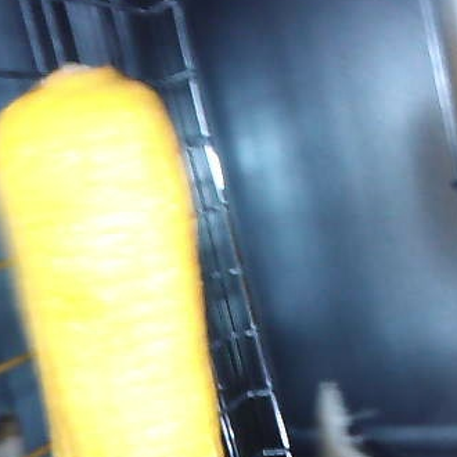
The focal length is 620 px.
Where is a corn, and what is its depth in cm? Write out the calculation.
Position in the image: (90, 183)
Opposite edges: (36, 367), (206, 331)
Size in pixels = √((206 - 36)² + (367 - 331)²) = 174 px
Physical size ≈ 3.5 cm
Distance = focal length · physical size / size in pixels = 620 · 3.5 / 174 = 12.5 cm
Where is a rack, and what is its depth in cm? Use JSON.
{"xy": [248, 400], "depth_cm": 29.3}
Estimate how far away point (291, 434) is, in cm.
30.7
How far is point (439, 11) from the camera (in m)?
0.088
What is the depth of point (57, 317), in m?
0.122
